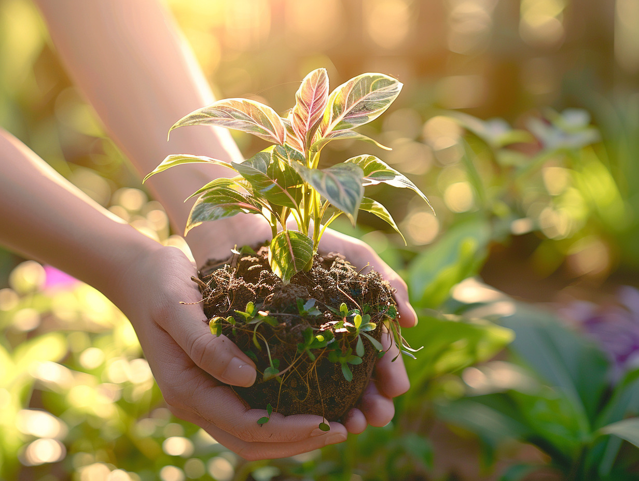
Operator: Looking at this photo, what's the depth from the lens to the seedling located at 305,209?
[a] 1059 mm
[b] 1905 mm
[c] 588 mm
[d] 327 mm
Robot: d
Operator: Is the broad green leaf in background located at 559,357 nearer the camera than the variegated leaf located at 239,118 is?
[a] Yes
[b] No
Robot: b
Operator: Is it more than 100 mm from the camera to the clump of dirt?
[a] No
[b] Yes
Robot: b
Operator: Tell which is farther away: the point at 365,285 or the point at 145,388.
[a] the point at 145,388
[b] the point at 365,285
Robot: a
